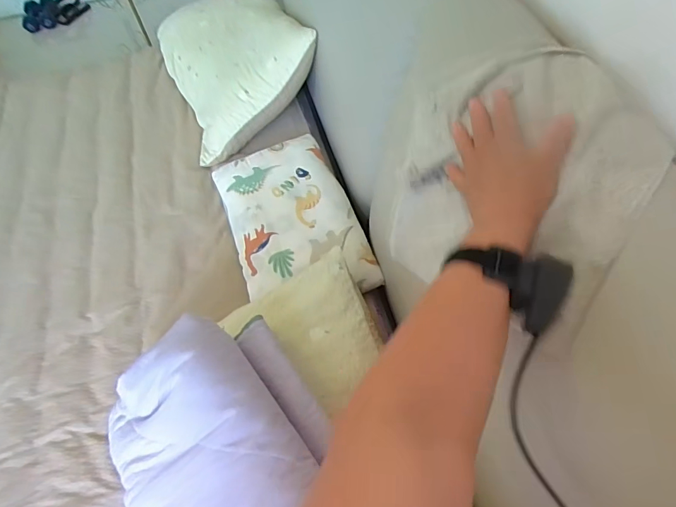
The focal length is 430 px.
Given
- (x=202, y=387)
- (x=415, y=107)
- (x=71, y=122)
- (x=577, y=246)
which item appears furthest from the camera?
(x=71, y=122)

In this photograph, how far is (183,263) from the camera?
98.4 cm

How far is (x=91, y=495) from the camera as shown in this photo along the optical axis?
2.357 ft

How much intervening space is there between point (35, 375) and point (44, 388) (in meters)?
0.04

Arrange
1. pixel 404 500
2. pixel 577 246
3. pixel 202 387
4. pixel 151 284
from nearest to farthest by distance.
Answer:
pixel 404 500 → pixel 577 246 → pixel 202 387 → pixel 151 284

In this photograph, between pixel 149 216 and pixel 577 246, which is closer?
pixel 577 246

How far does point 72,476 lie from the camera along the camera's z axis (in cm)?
74.5

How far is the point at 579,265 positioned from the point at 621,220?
5.0 centimetres

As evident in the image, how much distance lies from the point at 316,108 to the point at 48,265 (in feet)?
2.58

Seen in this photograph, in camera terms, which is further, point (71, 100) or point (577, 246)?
point (71, 100)

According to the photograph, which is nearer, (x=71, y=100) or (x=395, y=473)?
(x=395, y=473)

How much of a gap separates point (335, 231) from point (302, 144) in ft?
0.89

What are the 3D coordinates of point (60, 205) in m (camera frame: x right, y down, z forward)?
(-0.684, -0.118, 1.053)

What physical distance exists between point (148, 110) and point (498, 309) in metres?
1.22

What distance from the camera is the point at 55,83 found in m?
1.35

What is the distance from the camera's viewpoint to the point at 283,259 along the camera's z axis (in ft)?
2.87

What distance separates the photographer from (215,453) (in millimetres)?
514

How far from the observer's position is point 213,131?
3.715ft

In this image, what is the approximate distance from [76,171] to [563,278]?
1.17m

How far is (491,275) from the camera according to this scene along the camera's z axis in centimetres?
36.7

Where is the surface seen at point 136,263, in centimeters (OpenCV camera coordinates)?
(-45.5, 2.2, 96.4)

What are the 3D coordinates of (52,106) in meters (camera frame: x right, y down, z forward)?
(-0.862, -0.443, 1.287)

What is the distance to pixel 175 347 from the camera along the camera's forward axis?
544 mm
